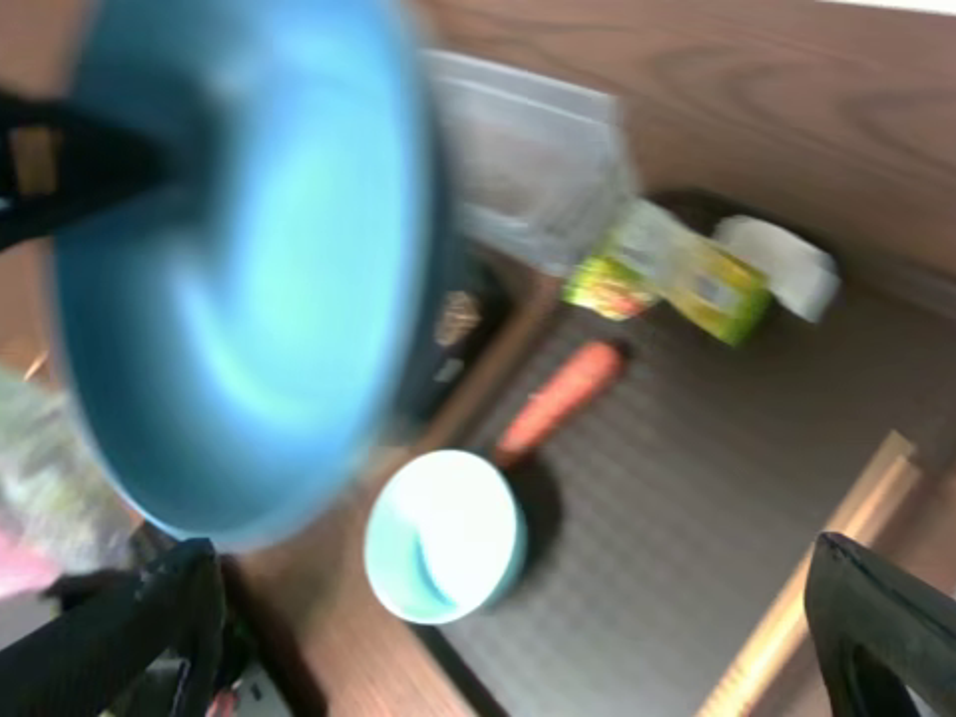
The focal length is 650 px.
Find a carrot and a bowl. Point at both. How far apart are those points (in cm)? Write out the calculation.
Carrot: at (588, 375), depth ~ 48.3 cm
Bowl: at (445, 538), depth ~ 49.6 cm
Gap across the image ~ 16.6 cm
Depth gap = 49.6 - 48.3 = 1.3 cm
Straight-line distance = sqrt(gap across the image**2 + depth gap**2) = sqrt(16.6**2 + 1.3**2) = 16.7 cm
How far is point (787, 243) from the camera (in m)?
0.455
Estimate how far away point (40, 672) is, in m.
0.065
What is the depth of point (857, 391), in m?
0.413
